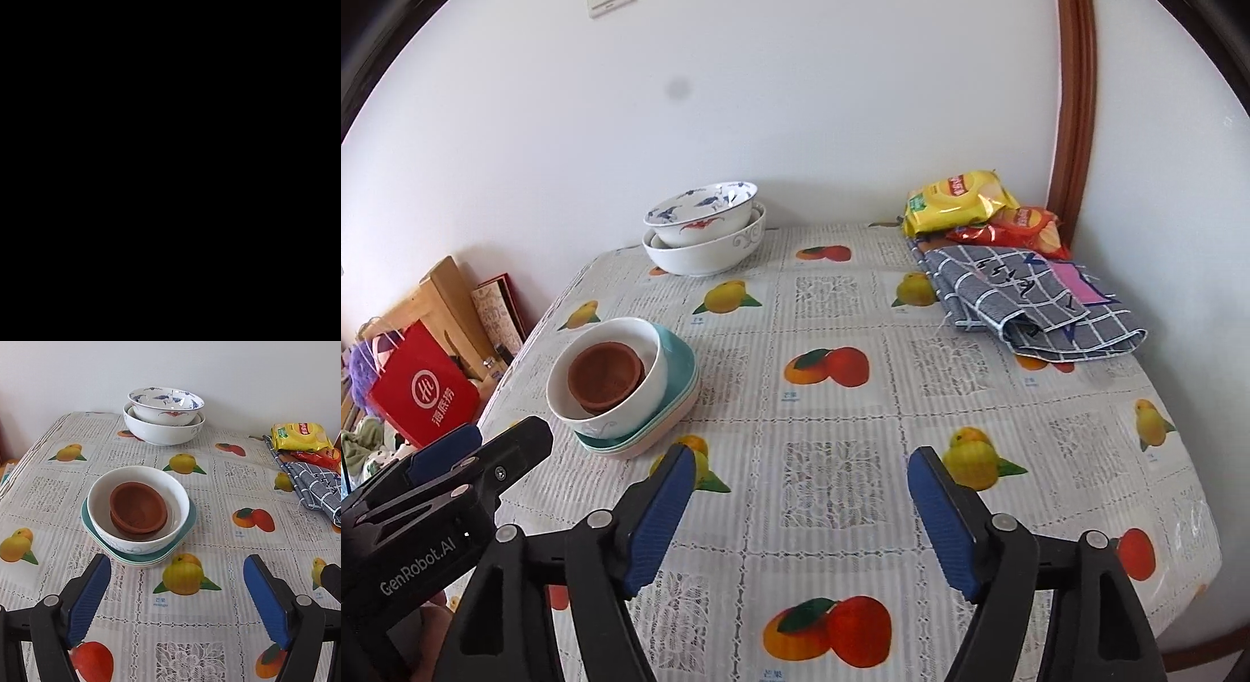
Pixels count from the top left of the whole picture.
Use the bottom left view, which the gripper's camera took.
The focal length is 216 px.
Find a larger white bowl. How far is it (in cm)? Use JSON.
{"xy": [164, 431], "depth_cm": 42.2}
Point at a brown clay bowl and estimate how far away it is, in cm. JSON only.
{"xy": [138, 511], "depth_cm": 26.1}
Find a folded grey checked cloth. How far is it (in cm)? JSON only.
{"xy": [331, 495], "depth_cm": 36.2}
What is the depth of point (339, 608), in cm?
24.6
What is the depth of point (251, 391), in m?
0.55
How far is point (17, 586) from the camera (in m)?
0.20
